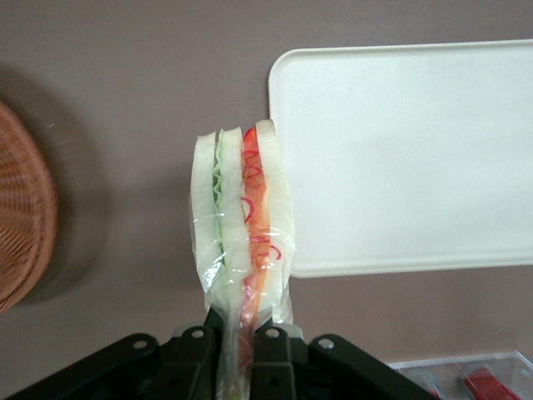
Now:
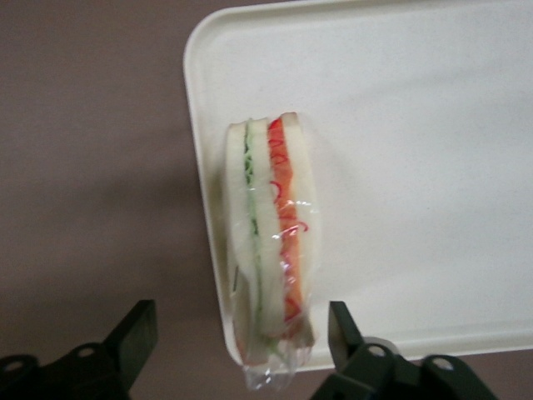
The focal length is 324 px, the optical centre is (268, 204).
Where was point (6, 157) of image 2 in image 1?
[148, 128]
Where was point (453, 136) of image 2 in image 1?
[424, 130]
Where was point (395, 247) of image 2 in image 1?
[385, 199]
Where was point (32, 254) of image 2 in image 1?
[155, 191]
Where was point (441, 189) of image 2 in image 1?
[416, 163]
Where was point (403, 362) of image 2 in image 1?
on the gripper
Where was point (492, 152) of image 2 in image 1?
[447, 142]
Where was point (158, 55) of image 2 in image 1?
[250, 71]
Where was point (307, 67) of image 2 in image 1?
[339, 84]
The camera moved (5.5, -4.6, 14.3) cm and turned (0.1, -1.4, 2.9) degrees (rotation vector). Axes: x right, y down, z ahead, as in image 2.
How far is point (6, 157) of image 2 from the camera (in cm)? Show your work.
Same point in image 1: (148, 128)
Lens distortion: small
With the camera's turn undone = (148, 128) rotated by (-0.1, 1.4, -2.9) degrees = (153, 135)
Disparity in x = 153 − 6 = 147 px
Pixels from centre = 153 − 268 = -115 px
Depth = (focal length × move right − pixels from centre × move ahead) ÷ disparity = (324 × 5.5 − (-115) × 14.3) ÷ 147 = (1782 − (-1644.5)) ÷ 147 = 3426.5 ÷ 147 = 23.3 cm
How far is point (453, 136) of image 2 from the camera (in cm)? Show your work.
Same point in image 1: (424, 130)
Lens distortion: small
With the camera's turn undone = (424, 130) rotated by (-0.1, 1.4, -2.9) degrees = (430, 122)
Disparity in x = 430 − 453 = -23 px
Pixels from centre = 430 − 268 = 162 px
Depth = (focal length × move right − pixels from centre × move ahead) ÷ disparity = (324 × 5.5 − 162 × 14.3) ÷ (-23) = (1782 − 2316.6) ÷ (-23) = -534.6 ÷ (-23) = 23.2 cm
